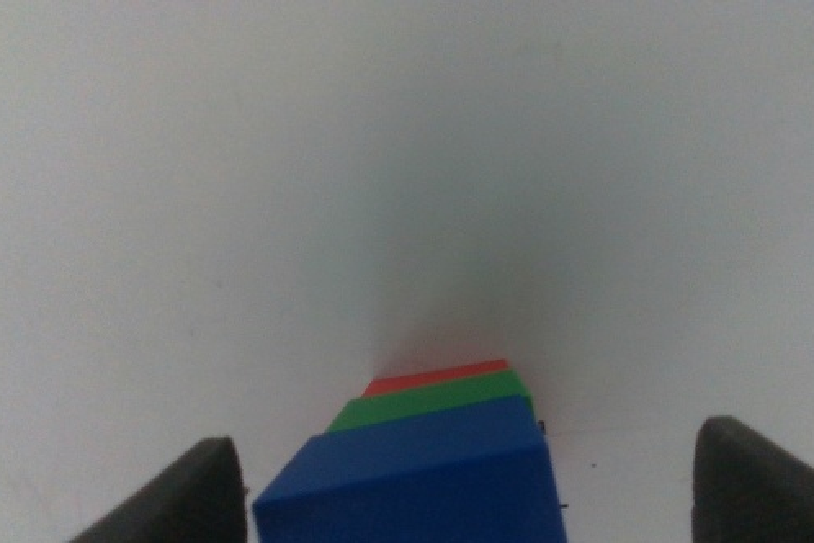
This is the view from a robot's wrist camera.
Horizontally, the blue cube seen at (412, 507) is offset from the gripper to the left.
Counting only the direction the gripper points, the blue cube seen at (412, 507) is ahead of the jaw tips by 0.03 m.
